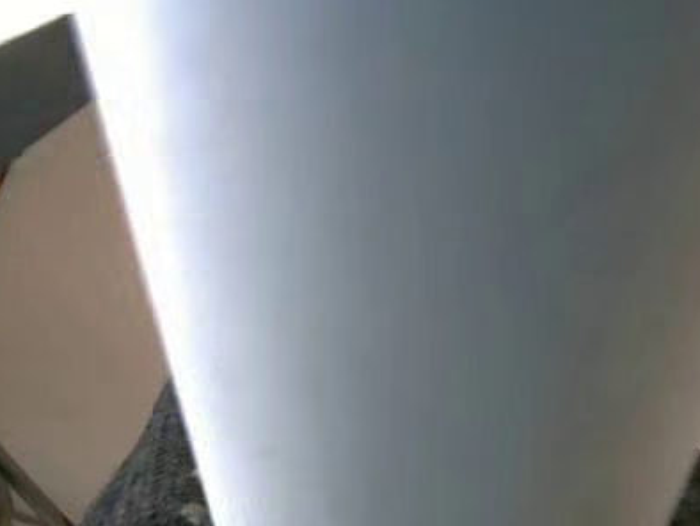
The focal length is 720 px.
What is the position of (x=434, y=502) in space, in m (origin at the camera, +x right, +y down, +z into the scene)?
(0.007, 0.019, 0.055)

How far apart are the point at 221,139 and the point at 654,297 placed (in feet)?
0.10

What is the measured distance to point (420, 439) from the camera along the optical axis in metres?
0.05

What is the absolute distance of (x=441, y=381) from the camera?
0.05 metres

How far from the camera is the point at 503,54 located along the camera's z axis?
4.2 centimetres

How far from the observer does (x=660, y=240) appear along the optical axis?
47mm

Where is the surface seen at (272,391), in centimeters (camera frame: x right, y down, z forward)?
(-0.6, 1.0, 5.3)

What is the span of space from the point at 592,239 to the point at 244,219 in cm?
2.2

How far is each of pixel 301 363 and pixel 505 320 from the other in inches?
0.57

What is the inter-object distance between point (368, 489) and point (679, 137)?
3.3 centimetres

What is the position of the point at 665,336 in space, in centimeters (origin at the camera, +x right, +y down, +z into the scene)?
(2.2, 0.5, 5.1)

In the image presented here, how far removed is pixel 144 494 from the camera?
0.06 meters

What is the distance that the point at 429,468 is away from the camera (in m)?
0.05

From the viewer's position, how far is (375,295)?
47mm

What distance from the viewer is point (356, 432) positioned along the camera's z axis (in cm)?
5.3

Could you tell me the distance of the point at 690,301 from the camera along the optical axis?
50 millimetres

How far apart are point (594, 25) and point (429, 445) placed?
1.18 inches
